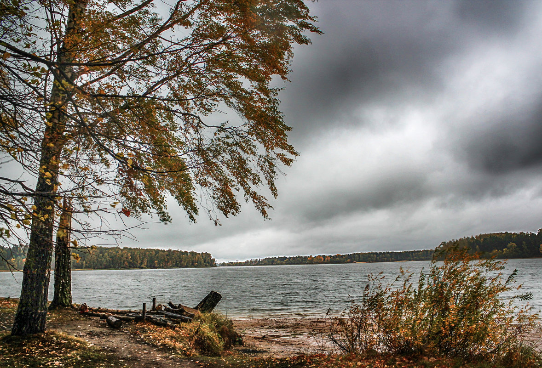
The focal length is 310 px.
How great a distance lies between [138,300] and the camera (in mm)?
37812

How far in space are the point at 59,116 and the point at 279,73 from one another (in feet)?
17.5

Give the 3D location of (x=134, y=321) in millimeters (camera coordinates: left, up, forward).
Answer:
(5484, -5530, 12406)

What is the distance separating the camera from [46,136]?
4.20 meters

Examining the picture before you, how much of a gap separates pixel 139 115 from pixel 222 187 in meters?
2.55

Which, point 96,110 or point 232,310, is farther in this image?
point 232,310

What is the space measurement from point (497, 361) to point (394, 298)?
2.50 meters

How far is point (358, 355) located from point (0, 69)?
9.04 metres

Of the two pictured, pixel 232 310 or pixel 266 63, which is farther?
pixel 232 310

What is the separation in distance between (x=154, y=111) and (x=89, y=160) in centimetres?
235

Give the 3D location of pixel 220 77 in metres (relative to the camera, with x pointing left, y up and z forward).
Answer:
(1.22, 2.56, 7.39)

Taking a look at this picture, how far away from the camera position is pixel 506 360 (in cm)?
729

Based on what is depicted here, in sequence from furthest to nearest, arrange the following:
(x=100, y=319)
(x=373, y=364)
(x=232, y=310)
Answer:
(x=232, y=310)
(x=100, y=319)
(x=373, y=364)

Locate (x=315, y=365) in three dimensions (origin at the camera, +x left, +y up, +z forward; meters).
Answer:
(-1.02, -4.16, 7.05)

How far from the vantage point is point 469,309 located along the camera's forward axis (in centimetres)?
765

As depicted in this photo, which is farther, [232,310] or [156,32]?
[232,310]

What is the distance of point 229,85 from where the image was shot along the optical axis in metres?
7.65

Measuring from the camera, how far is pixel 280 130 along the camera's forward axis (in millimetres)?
8219

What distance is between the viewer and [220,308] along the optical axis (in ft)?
106

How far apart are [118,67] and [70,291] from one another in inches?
456

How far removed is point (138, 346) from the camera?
9.55 metres

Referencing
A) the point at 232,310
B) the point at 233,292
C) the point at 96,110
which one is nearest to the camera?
the point at 96,110

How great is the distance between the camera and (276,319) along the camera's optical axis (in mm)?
24406
